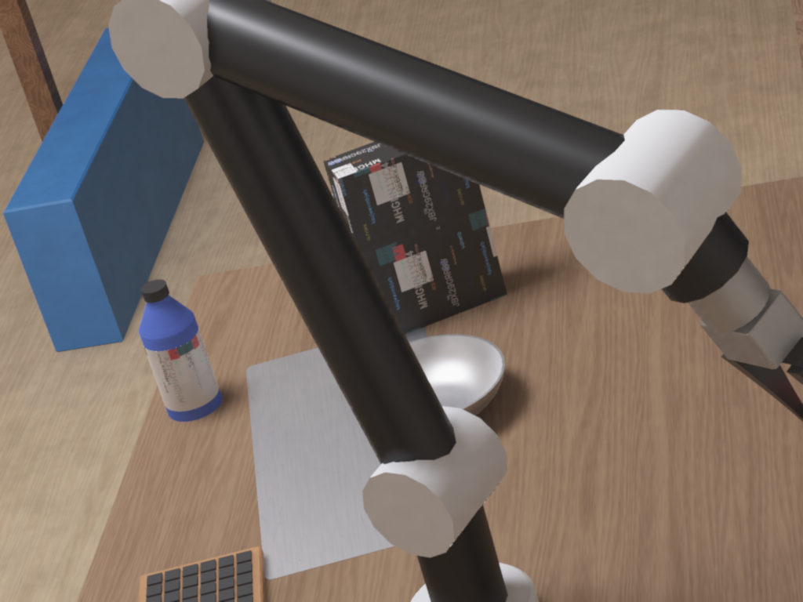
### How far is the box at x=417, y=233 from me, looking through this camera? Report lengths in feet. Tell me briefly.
The range from the camera to the box at x=417, y=233 is 7.9 feet.

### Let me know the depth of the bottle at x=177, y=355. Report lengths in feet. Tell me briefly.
In this image, the depth of the bottle at x=177, y=355 is roughly 7.7 feet.

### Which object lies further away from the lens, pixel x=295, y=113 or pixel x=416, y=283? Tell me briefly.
In this photo, of pixel x=295, y=113 and pixel x=416, y=283, the more distant one is pixel x=295, y=113.

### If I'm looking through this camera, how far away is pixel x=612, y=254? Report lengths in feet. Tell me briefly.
Pixel x=612, y=254 sits 4.8 feet from the camera.

